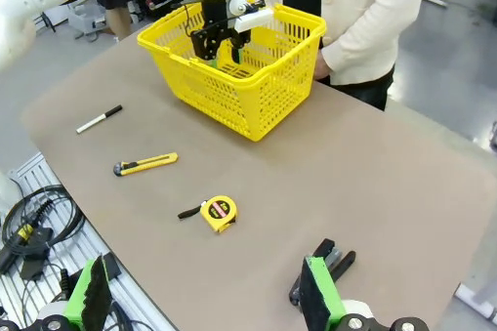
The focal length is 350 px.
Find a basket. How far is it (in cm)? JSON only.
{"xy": [259, 88], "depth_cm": 58.9}
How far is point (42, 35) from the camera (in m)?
3.839
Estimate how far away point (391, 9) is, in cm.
60.8
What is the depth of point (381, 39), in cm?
66.2
